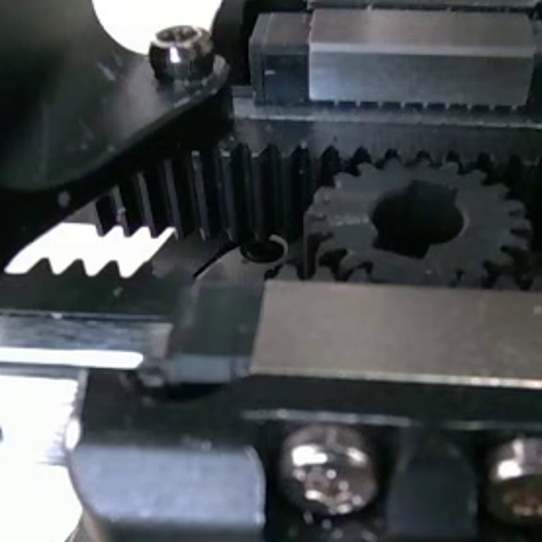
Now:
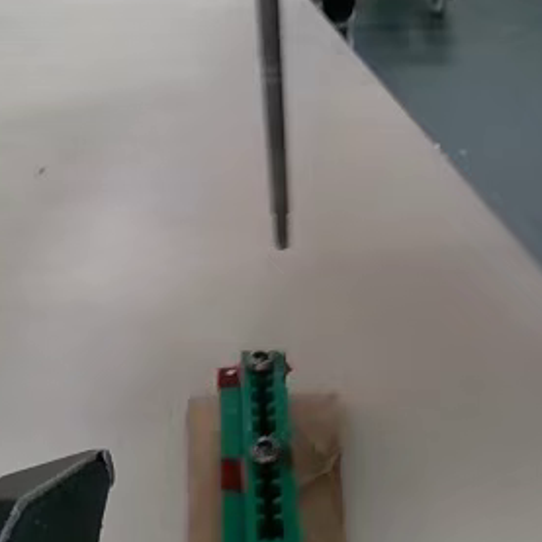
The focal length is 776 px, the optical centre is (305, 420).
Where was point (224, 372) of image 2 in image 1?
out of view
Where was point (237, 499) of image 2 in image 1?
out of view
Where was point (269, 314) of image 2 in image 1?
out of view
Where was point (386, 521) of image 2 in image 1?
out of view
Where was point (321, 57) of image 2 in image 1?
out of view
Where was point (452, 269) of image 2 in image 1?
out of view
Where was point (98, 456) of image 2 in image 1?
on the gripper
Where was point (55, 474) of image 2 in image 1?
on the gripper
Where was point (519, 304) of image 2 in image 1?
out of view
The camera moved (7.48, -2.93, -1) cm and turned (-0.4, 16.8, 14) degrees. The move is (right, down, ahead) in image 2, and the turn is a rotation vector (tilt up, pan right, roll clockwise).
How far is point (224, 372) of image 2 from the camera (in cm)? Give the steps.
Same point in image 1: out of view, so can't triangulate
Estimated depth ≈ 15.3 cm
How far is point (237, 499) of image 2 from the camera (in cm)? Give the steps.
Same point in image 1: out of view, so can't triangulate
Estimated depth ≈ 13.5 cm
